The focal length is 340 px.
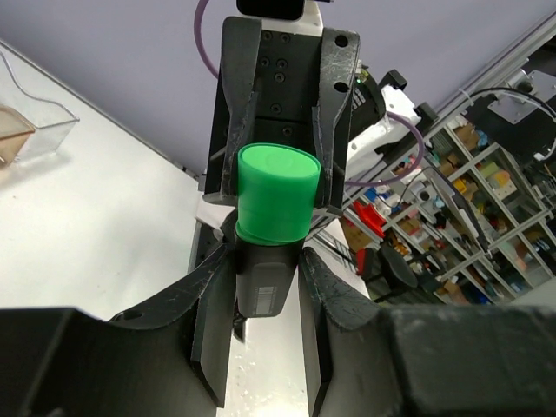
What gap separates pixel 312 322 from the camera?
3.4 cm

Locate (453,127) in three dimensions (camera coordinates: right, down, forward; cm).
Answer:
(192.5, -95.5, 375.0)

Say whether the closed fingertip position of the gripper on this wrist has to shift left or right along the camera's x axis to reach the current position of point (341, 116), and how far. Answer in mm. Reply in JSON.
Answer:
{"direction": "right", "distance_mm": 36}

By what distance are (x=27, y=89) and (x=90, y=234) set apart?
281 mm

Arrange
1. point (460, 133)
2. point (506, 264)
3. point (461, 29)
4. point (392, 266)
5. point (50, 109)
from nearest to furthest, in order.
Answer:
point (50, 109) → point (461, 29) → point (392, 266) → point (460, 133) → point (506, 264)

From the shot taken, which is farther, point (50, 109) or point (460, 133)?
point (460, 133)

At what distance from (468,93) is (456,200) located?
226mm

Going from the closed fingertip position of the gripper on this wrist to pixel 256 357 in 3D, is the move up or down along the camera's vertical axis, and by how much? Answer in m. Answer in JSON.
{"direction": "down", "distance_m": 0.035}

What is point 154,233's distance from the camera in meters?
0.53

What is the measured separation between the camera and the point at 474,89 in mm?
703

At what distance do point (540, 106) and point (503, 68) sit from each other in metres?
0.13

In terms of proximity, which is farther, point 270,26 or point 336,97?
point 270,26

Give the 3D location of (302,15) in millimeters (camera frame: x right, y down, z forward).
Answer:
(13, -116, 198)

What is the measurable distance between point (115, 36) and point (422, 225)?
13.812 feet

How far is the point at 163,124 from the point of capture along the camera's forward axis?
71.4 centimetres

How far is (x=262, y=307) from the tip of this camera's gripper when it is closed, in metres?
0.03

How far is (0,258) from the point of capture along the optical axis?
0.34m

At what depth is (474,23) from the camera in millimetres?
646

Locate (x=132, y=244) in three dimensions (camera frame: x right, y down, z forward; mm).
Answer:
(-211, 45, 482)

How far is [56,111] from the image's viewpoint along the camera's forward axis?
45.3cm

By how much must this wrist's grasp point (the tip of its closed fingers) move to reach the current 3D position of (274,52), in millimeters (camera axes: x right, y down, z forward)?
(3, -104, 36)

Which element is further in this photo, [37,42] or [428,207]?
[428,207]

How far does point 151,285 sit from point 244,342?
0.42 meters

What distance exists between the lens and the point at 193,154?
759mm

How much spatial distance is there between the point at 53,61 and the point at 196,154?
0.31 metres

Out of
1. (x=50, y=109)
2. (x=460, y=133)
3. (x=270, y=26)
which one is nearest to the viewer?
(x=270, y=26)

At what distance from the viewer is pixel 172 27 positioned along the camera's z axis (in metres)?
0.61
